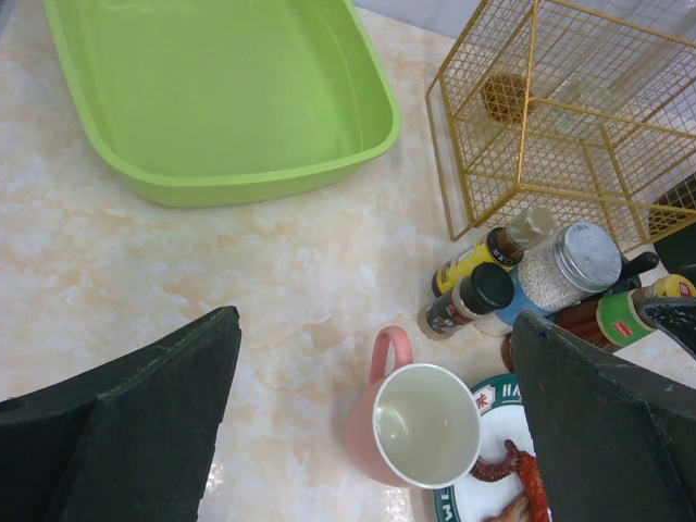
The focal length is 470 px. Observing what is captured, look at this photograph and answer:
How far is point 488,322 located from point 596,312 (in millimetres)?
114

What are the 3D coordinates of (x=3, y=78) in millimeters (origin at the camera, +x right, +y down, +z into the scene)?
(-309, -164, 434)

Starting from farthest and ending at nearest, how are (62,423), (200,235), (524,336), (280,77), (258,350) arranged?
(280,77), (200,235), (258,350), (524,336), (62,423)

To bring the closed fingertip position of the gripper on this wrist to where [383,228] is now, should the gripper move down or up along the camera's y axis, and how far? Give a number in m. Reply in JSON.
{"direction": "up", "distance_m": 0.053}

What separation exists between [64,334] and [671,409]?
15.62 inches

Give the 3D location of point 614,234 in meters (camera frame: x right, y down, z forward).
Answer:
(0.353, -0.035, 0.600)

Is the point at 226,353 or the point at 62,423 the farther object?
the point at 226,353

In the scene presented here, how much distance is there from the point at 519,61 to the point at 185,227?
0.51m

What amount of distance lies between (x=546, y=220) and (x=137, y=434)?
1.109ft

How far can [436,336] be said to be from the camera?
1.483ft

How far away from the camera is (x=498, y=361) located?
47.1 cm

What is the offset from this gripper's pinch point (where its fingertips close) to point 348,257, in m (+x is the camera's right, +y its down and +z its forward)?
(-0.006, -0.023, 0.318)

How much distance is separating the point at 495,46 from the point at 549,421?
0.67 meters

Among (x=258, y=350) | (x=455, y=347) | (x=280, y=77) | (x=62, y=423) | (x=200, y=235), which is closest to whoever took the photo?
(x=62, y=423)

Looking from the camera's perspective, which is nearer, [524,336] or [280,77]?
[524,336]

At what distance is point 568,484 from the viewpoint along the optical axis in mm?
103

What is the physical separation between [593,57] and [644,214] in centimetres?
23.6

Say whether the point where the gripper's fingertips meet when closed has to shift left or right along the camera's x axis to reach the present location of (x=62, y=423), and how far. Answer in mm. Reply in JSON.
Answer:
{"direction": "left", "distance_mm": 49}

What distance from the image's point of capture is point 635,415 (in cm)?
7.6

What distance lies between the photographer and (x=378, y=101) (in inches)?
18.70

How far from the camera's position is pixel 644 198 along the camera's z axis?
0.65m

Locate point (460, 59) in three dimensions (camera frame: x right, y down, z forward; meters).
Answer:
(0.158, -0.282, 0.646)

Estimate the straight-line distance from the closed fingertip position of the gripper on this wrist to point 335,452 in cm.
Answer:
27.7

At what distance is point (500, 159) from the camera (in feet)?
1.94

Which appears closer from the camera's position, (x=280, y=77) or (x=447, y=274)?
(x=447, y=274)

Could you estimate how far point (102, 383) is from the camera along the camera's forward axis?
9.0 centimetres

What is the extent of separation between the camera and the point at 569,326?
0.40 m
